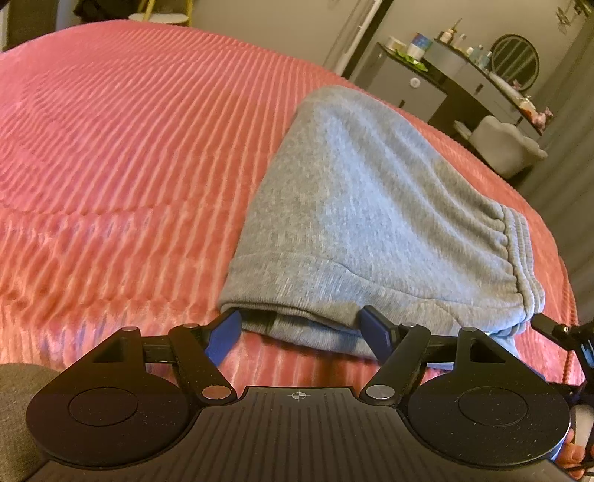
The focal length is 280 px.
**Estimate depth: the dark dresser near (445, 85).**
About 119.2 centimetres.

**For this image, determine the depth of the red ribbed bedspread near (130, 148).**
About 20.9 centimetres.

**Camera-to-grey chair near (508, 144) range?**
About 108.8 centimetres.

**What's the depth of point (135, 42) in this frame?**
About 32.4 centimetres.

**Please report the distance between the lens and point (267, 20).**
About 131.7 centimetres.

